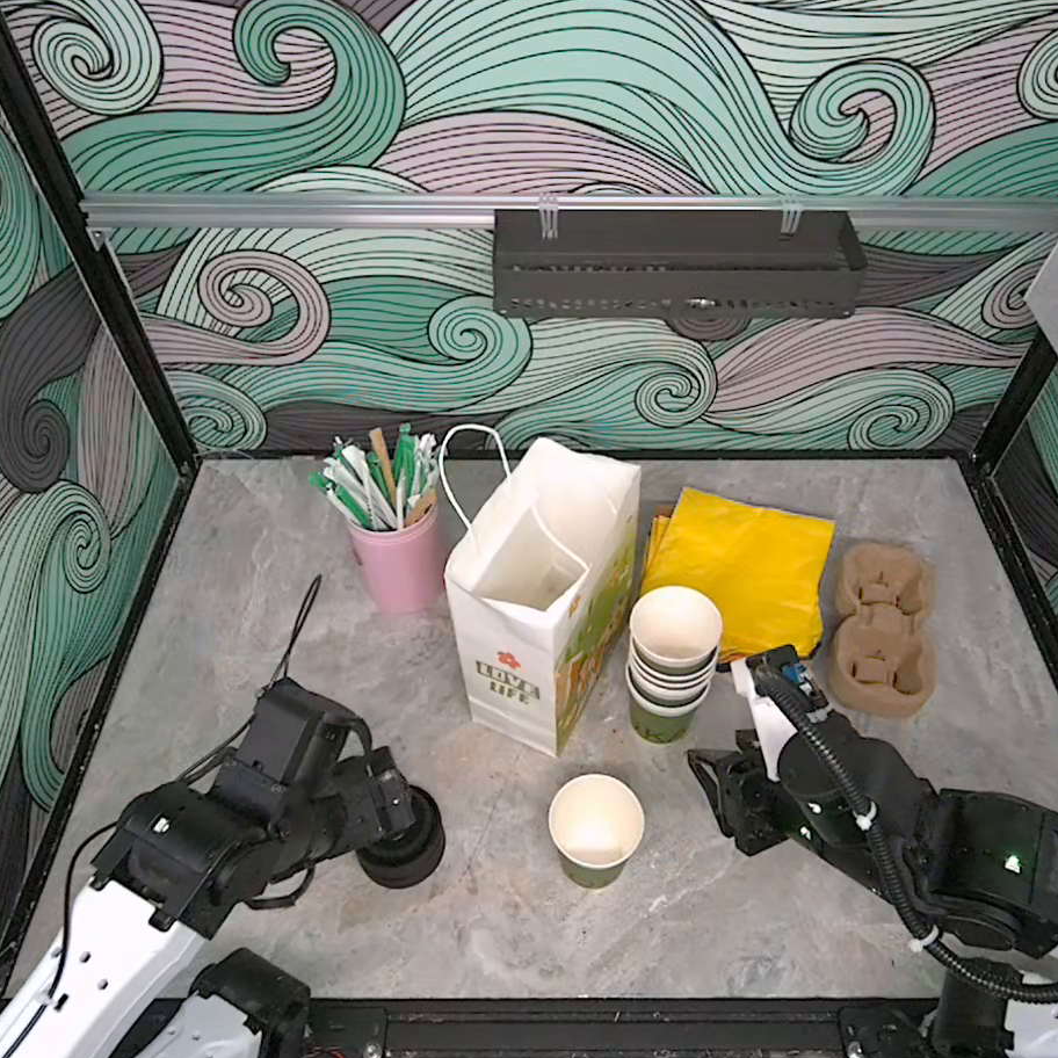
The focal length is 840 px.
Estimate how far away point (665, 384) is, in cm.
119.4
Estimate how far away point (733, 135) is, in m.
0.919
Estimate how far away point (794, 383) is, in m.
1.191
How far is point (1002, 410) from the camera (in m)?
1.206
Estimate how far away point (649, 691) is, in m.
0.839
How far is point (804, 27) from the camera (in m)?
0.835
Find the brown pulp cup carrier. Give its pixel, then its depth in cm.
(883, 664), 97.2 cm
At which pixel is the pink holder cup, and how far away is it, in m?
(403, 570), 1.019 m
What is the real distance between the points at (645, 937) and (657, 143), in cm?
82.6
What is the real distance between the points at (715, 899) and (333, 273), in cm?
84.5
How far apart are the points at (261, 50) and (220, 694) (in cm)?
70.1
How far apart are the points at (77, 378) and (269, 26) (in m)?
0.462
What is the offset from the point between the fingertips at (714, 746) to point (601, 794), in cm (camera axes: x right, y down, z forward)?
-9.1, 6.7, 8.2
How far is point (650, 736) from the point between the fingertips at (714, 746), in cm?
21.2
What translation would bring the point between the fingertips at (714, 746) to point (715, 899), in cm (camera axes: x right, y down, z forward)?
2.5, 18.6, 12.5
